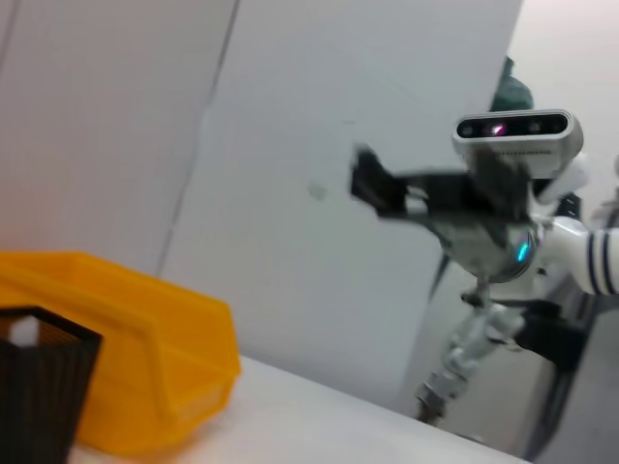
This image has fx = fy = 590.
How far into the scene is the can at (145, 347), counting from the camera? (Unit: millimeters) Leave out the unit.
453
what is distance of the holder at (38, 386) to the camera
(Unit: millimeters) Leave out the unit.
369
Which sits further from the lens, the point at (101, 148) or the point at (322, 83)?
point at (322, 83)
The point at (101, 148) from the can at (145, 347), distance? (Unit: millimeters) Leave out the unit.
310
